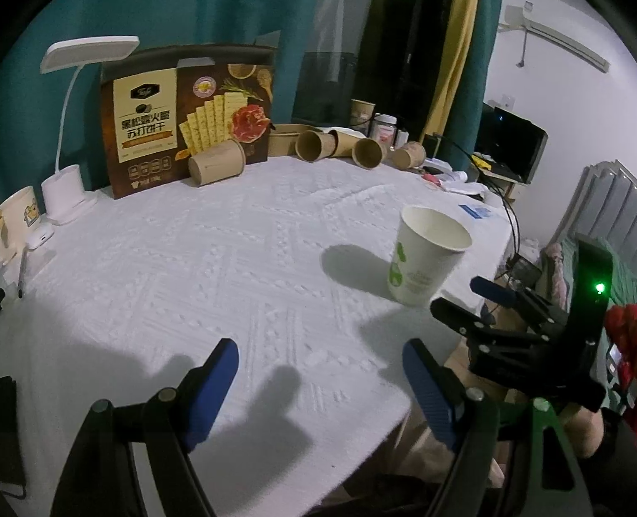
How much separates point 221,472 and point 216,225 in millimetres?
276

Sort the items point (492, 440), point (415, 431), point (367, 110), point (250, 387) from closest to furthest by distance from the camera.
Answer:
point (492, 440)
point (250, 387)
point (415, 431)
point (367, 110)

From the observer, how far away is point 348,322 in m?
0.221

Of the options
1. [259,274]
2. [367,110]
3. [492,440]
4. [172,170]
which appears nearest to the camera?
[492,440]

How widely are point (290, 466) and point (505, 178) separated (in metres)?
1.658

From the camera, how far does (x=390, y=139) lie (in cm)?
69.6

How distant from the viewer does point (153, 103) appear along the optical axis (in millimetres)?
296

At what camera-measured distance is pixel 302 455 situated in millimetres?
127

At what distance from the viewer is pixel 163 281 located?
22.3 cm

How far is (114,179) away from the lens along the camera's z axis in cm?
32.2

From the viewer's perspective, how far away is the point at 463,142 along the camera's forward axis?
0.974 meters

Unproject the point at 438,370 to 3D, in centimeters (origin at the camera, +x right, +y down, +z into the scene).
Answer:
(4.6, 4.2, 8.3)

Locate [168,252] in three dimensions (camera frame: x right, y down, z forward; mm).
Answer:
(-172, -10, 257)

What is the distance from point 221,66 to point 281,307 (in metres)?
0.422

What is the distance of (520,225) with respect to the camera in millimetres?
1659

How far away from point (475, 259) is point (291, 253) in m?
0.275

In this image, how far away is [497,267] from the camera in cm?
34.1

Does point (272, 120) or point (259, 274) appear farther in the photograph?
point (272, 120)

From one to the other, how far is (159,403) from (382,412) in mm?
151

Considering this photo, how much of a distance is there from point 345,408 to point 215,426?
9.1 cm

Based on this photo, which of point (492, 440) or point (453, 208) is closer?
point (492, 440)

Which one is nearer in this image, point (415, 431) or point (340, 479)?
point (340, 479)

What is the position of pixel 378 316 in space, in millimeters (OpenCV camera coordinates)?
(56, 54, 230)
